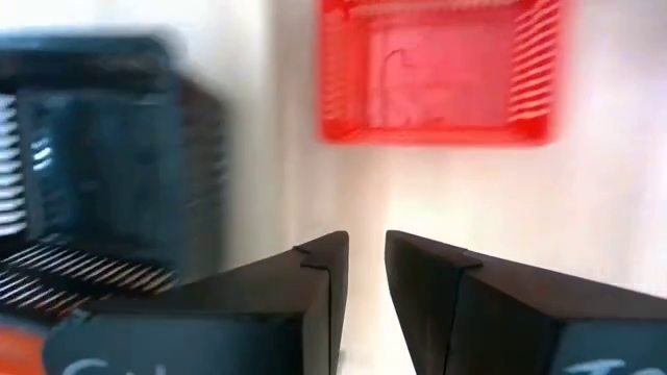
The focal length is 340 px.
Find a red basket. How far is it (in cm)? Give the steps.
Pixel: (436, 72)
Opposite edges: (318, 72), (559, 72)
Size in pixels = 559 - 318 = 241 px
Real size ≈ 17.8 cm
Distance = focal length × real size / size in pixels = 340 × 17.8 / 241 = 25.1 cm
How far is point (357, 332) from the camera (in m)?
0.302
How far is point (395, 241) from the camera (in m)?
0.096
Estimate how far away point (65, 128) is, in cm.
34.1
